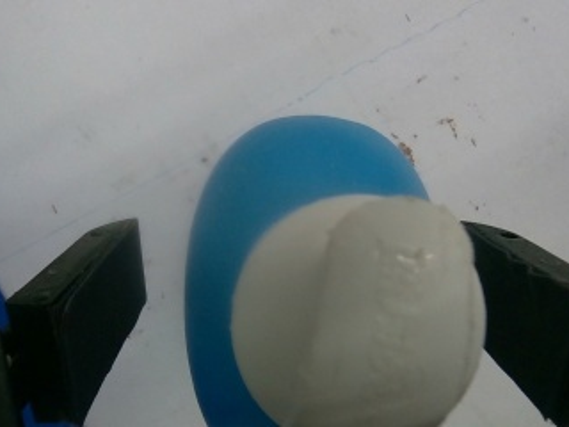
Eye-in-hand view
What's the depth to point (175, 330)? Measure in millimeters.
about 229 mm
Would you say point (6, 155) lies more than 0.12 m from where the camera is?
yes
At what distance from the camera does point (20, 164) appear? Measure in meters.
about 0.219 m
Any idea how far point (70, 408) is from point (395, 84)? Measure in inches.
about 9.4 in
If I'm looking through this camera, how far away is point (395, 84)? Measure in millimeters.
about 246 mm
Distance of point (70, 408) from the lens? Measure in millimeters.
about 64 mm
